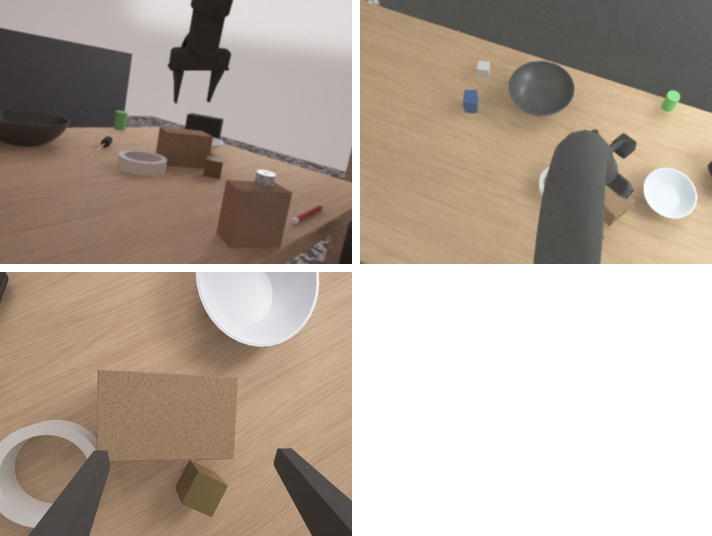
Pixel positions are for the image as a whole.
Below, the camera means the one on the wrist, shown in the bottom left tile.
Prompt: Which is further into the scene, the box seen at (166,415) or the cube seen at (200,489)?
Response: The cube

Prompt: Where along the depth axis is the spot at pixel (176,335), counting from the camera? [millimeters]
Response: About 225 mm

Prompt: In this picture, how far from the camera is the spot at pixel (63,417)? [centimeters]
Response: About 21.0 cm

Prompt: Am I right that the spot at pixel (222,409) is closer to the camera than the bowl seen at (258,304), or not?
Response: Yes

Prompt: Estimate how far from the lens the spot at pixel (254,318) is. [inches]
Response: About 9.3 in

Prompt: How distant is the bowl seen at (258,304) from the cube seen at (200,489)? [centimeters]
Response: About 21.1 cm

